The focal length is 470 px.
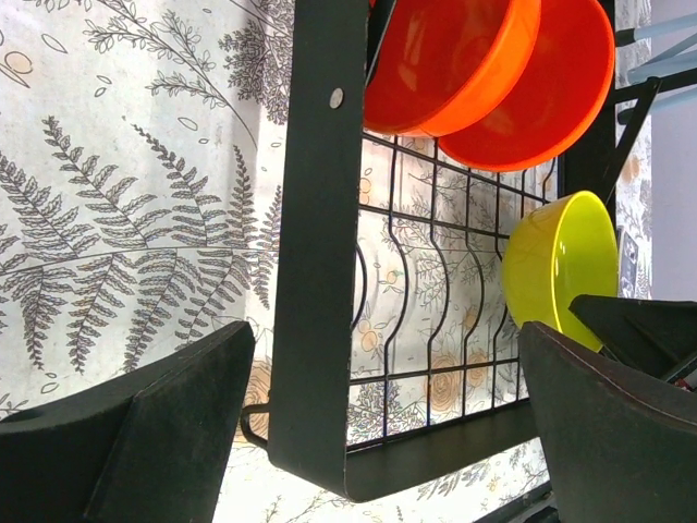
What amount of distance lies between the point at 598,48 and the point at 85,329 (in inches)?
10.54

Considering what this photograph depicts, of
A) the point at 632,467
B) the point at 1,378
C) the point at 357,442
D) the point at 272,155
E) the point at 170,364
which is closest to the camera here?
the point at 632,467

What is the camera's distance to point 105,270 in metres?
0.188

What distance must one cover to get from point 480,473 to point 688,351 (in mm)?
171

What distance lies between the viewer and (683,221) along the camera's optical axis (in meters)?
0.645

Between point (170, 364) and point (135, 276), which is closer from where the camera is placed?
point (170, 364)

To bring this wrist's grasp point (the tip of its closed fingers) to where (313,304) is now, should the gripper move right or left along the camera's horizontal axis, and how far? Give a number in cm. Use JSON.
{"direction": "left", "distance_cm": 2.6}

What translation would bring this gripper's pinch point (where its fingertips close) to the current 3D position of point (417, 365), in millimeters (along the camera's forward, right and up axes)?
(154, 33, -48)

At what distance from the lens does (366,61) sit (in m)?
0.176

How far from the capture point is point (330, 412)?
169mm

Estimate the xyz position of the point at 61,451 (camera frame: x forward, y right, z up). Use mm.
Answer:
(66, -38, -26)

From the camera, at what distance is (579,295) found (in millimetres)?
317

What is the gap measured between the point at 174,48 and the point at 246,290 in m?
0.109

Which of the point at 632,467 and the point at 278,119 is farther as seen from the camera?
the point at 278,119

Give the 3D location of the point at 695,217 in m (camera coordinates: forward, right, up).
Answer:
(0.634, 0.507, 0.065)

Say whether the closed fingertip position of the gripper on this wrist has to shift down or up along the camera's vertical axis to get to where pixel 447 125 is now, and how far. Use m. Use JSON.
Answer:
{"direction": "up", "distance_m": 0.081}

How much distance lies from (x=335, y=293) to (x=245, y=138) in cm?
9.9

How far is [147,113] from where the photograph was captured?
20.0 centimetres

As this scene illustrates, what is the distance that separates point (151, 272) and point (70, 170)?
0.155 feet

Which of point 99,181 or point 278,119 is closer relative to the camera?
point 99,181

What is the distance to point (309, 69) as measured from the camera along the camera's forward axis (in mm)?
202

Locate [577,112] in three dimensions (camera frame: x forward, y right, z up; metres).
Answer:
(0.235, 0.121, 0.078)

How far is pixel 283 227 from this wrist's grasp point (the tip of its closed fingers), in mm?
77

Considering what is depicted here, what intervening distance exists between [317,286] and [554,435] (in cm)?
10.0

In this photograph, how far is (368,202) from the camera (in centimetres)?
27.9

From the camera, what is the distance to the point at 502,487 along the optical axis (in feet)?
1.199

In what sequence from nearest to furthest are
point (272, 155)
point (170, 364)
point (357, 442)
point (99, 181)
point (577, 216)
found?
point (170, 364) < point (99, 181) < point (272, 155) < point (357, 442) < point (577, 216)
